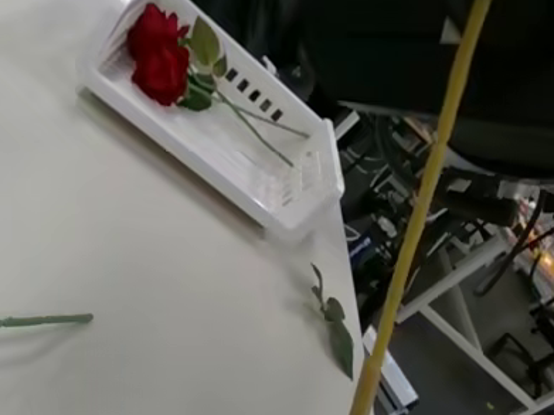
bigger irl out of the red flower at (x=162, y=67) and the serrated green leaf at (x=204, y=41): the red flower
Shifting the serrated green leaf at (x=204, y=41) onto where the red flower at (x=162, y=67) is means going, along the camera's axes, 5 centimeters to the left, 7 centimeters down and 11 centimeters back.
